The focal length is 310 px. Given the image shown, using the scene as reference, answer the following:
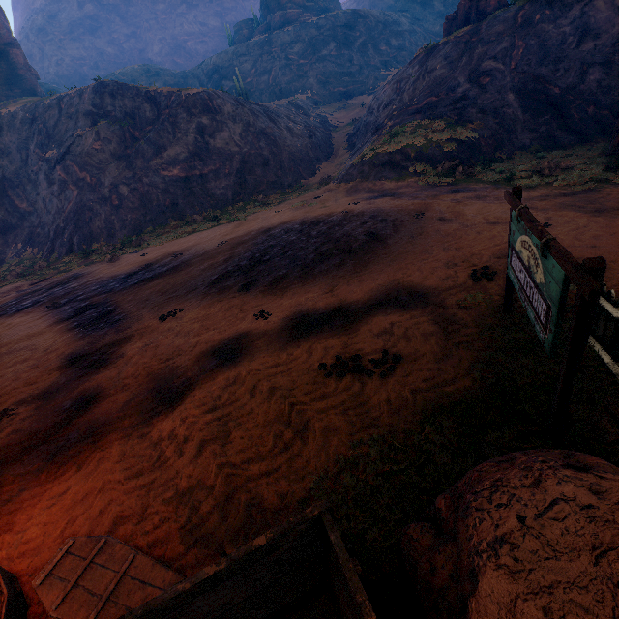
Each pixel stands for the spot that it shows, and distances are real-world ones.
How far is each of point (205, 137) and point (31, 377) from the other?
2476 centimetres

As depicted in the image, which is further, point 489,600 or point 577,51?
point 577,51

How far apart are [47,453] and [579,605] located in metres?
7.66

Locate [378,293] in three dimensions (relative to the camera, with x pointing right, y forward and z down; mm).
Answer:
(1782, 7977, -411)

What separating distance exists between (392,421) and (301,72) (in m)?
60.5

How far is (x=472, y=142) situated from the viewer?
18.3 m

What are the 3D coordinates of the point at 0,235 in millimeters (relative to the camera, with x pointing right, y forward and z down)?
(-28175, 28219, -6746)

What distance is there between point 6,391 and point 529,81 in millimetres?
28702

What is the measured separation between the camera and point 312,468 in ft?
13.9

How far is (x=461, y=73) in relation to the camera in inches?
851

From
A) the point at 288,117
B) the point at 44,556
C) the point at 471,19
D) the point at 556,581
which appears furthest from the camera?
the point at 288,117

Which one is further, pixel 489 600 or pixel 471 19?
pixel 471 19

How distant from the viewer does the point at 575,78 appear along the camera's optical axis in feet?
58.3

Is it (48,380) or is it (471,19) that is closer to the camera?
(48,380)

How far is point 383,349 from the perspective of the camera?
5.88 meters

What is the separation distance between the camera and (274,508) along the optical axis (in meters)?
3.93

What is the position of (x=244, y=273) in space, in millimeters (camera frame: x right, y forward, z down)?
(-2493, 11820, -1385)

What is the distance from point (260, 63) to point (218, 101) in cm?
3266

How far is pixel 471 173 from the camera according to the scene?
53.5 feet

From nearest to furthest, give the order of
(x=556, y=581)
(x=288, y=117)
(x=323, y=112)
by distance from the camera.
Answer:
(x=556, y=581) < (x=288, y=117) < (x=323, y=112)

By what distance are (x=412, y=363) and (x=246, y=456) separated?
10.3ft

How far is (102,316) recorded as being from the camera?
448 inches

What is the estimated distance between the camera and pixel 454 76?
21.9 metres
